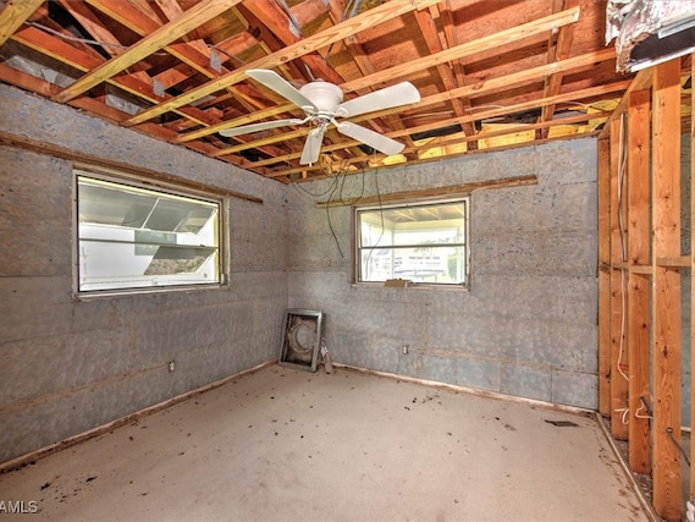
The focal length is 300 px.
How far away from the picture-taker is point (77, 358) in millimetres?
2244

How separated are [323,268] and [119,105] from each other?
2575mm

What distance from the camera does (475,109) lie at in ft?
7.92

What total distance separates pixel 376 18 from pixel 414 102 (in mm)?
407

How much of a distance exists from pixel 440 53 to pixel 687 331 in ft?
9.38

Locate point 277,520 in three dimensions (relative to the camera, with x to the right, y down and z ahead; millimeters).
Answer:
(-366, 1357, 1579)

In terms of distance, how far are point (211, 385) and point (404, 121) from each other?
3.29 meters

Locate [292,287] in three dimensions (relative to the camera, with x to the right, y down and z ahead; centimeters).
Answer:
(-78, 38, 424)

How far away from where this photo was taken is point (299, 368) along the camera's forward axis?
380cm

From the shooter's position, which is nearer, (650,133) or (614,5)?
(614,5)

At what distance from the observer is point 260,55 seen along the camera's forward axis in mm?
1957

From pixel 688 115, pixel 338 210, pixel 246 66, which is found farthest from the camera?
pixel 338 210

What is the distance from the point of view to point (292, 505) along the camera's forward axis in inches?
65.9

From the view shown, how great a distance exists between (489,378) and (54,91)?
429 centimetres

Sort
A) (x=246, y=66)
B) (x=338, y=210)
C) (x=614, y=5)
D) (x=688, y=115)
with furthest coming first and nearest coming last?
(x=338, y=210)
(x=688, y=115)
(x=246, y=66)
(x=614, y=5)

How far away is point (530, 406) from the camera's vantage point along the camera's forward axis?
2845mm

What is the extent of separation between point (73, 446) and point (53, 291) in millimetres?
1142

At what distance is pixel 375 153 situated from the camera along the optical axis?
3.30 m

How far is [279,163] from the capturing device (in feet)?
12.3

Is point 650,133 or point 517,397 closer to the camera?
point 650,133

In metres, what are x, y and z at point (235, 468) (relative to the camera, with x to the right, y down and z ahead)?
(-0.73, 1.35, 1.96)

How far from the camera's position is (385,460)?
207 cm

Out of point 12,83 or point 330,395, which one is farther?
point 330,395
